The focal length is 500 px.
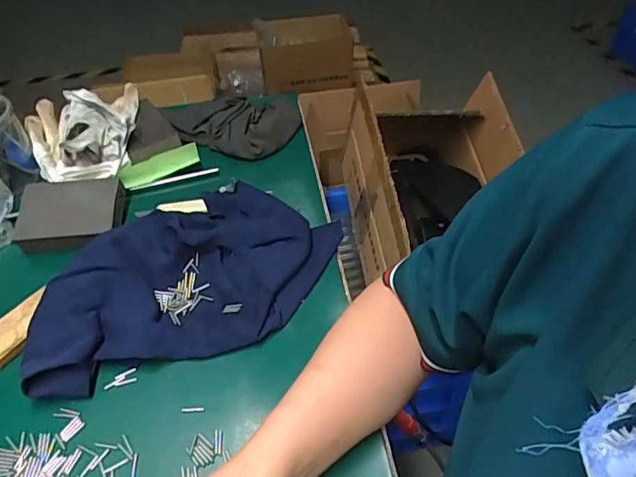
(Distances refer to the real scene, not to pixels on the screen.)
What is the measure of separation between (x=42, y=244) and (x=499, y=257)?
452mm

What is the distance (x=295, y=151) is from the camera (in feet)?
1.998

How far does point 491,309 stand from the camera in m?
0.269

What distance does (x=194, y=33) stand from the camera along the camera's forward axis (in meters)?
2.483

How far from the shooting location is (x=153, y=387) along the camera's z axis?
1.337 ft

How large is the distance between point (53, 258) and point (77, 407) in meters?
0.170

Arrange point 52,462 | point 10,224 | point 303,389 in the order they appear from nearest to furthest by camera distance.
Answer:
point 303,389 < point 52,462 < point 10,224

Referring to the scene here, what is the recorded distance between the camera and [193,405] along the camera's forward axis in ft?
1.295

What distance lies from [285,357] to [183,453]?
10.8 cm

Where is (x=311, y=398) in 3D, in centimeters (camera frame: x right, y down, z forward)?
(-0.4, 10.4, 32.5)

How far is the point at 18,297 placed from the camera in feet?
1.528

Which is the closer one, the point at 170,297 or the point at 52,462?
the point at 52,462

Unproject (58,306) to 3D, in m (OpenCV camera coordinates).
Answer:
(-0.223, 0.059, 0.429)

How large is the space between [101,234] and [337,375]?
297 millimetres

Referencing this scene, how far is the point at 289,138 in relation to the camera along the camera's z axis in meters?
0.623

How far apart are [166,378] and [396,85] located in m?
0.856

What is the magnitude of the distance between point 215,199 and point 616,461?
44.8cm

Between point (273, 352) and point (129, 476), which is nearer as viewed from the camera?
point (129, 476)

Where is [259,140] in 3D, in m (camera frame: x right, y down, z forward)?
(-0.071, -0.119, 0.610)

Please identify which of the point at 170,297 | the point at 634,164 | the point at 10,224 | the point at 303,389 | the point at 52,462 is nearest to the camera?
the point at 634,164

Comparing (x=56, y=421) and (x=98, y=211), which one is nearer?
(x=56, y=421)

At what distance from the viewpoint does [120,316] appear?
0.426 metres

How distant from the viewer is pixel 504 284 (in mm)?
258
